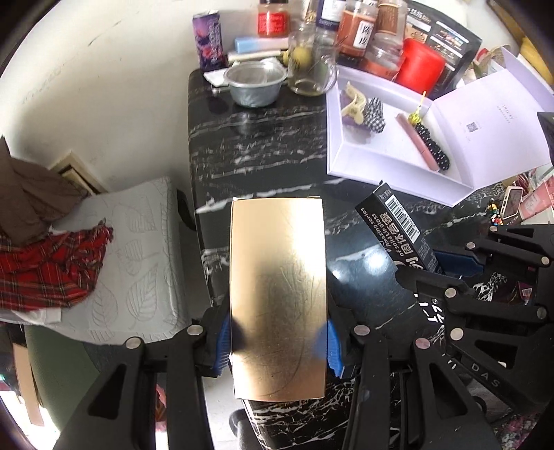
> From which side should air be blown at the red canister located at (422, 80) to move it away from the photo's middle, left or right?
left
> Which way must the camera pan, left or right, for the red canister to arrive at the middle of the frame?
right
